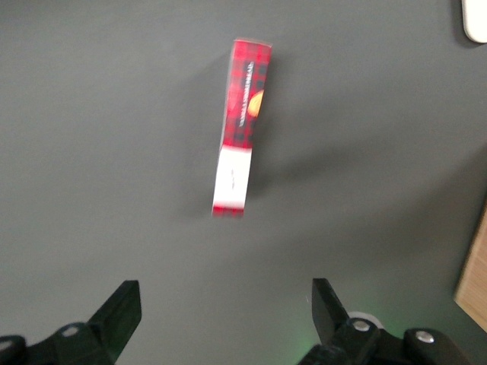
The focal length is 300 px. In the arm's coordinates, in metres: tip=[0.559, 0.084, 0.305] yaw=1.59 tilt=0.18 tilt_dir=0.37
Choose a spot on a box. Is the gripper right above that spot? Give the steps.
Box: at (242, 125)
Spot straight below the gripper: (223, 171)
Offset right in the image ≈ 0.024 m
Offset up in the image ≈ 0.056 m
Image right, in the arm's axes = (cos(yaw), sin(yaw)) = (cos(1.59), sin(1.59)) = (-0.019, 1.000)
Image up, in the arm's axes = (-sin(yaw), cos(yaw)) = (-1.000, -0.019)
Move = offset right × image right + offset up × image up = 0.024 × (-0.019, 1.000) + 0.056 × (-1.000, -0.019) = (-0.056, 0.023) m
Target = tip + move = (0.559, 0.084) + (-0.056, 0.023) = (0.503, 0.107) m
Distance to move = √((-0.056)² + 0.023²) = 0.061 m
Lined up (within 0.02 m)? 0.061 ≥ 0.02, so no
